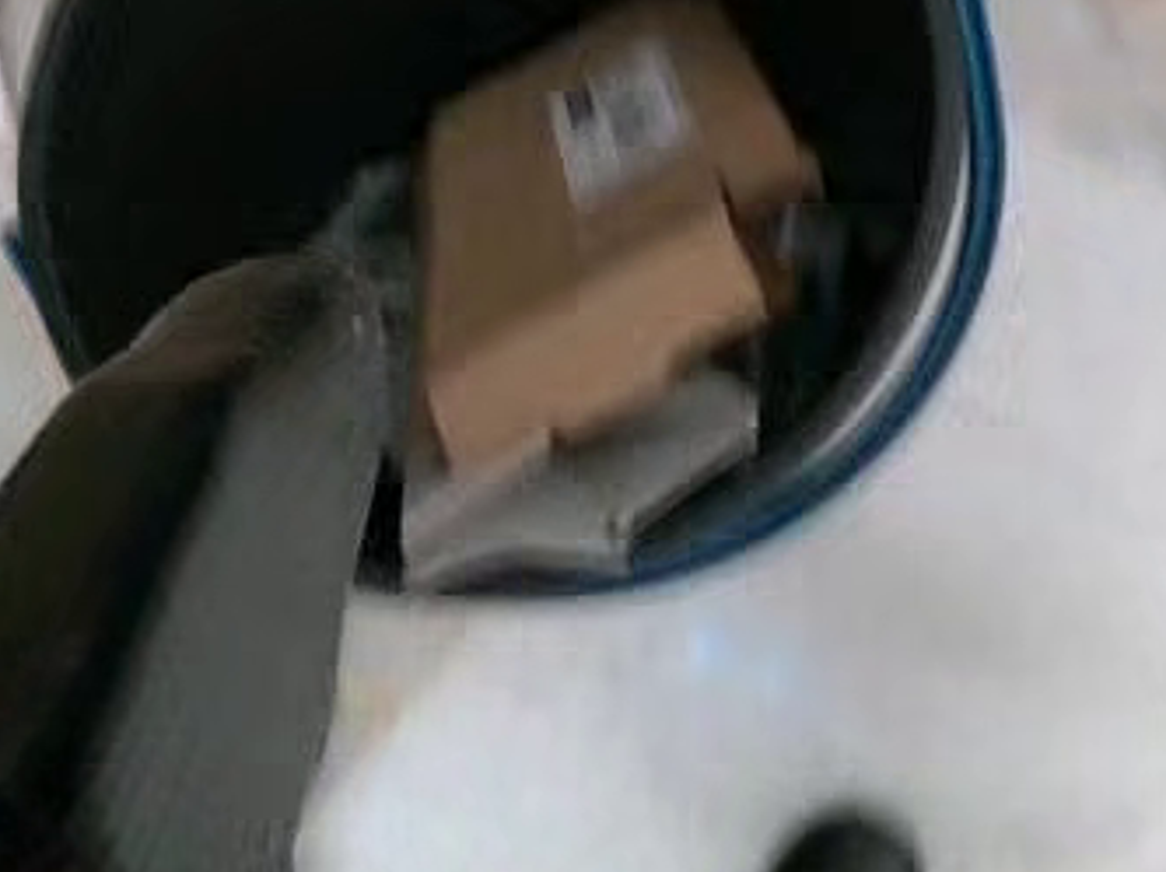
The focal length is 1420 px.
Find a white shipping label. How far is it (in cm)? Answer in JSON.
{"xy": [625, 120], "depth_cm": 50.8}
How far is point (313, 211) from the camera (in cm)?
59.3
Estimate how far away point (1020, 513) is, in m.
0.658
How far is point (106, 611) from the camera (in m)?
0.061
